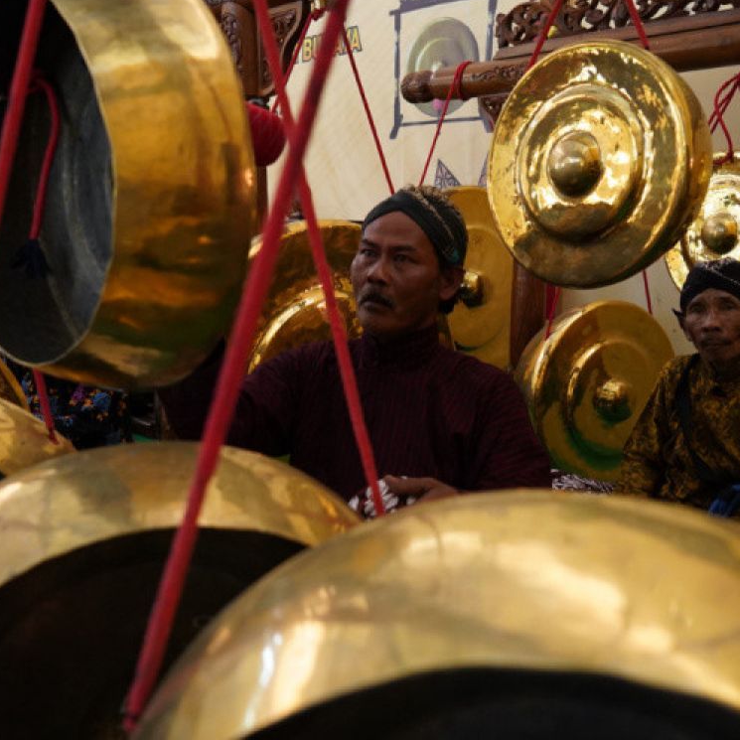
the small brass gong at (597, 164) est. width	0.5m
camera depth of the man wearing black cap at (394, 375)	2.7m
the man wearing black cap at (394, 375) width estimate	0.5m
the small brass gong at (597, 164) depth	3.2m
